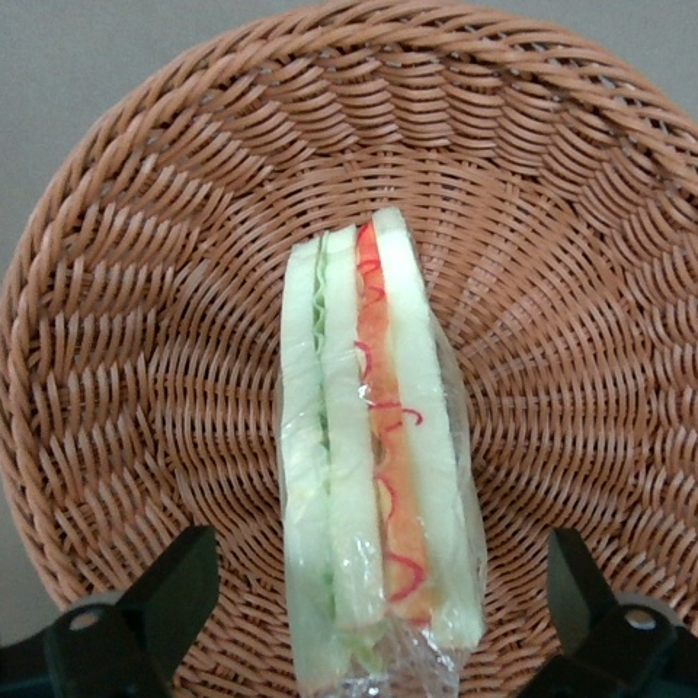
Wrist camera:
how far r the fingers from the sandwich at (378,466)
27 mm
